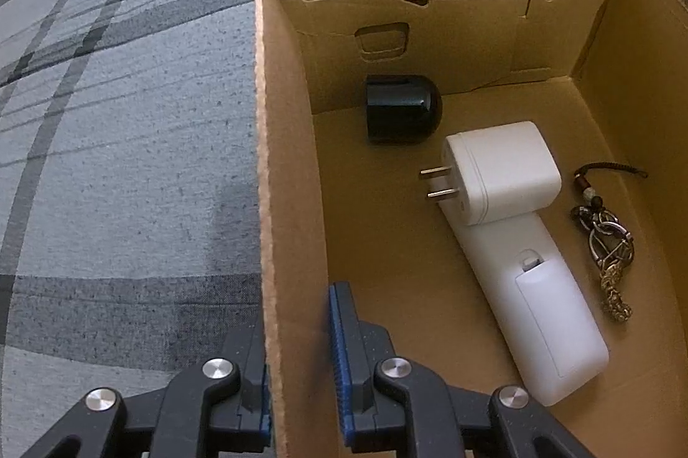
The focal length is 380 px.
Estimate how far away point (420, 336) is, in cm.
17.1
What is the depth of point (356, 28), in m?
0.187
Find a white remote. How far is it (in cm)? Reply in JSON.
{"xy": [533, 301], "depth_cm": 14.6}
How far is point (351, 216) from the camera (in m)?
0.204
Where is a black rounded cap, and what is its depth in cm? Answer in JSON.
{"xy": [403, 117], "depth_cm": 19.8}
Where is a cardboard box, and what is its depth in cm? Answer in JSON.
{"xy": [269, 202], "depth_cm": 9.2}
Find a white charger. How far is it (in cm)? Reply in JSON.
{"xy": [502, 171], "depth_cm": 15.4}
